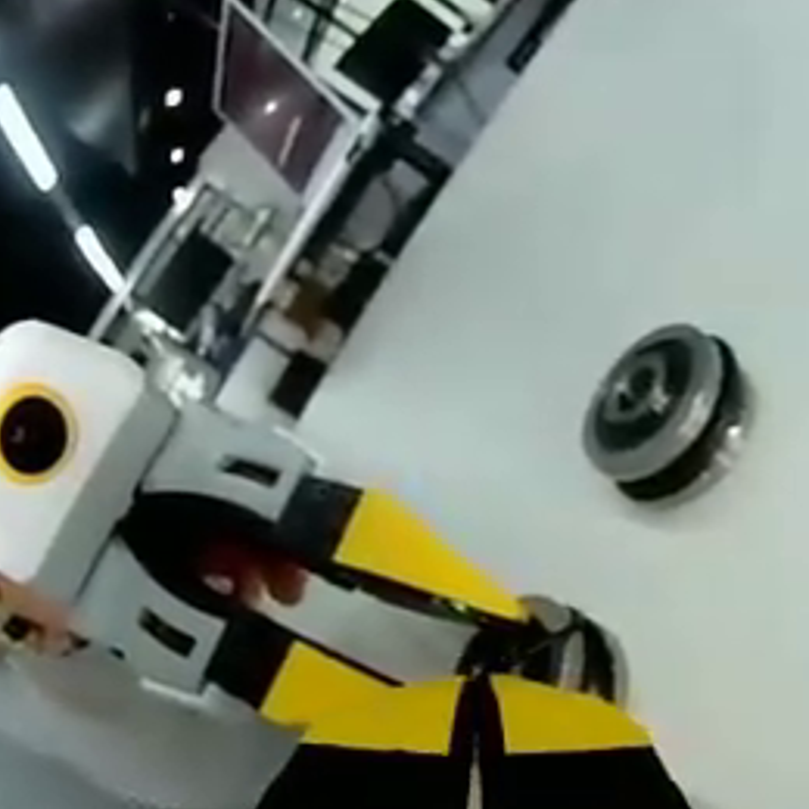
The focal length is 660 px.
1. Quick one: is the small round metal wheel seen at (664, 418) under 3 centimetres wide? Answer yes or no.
no
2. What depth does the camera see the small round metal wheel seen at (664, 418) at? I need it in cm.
14.1
